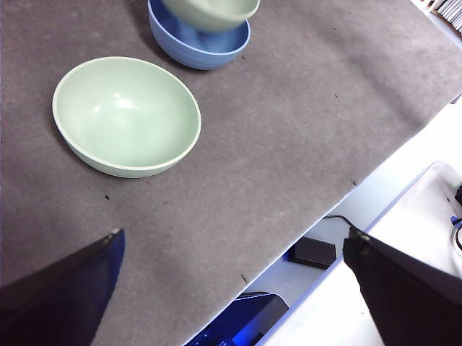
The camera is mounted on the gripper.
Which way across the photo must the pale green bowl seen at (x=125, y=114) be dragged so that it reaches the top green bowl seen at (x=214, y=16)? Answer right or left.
right
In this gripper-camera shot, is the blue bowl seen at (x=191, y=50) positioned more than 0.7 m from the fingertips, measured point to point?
no
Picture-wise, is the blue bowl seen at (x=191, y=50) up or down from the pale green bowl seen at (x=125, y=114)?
up
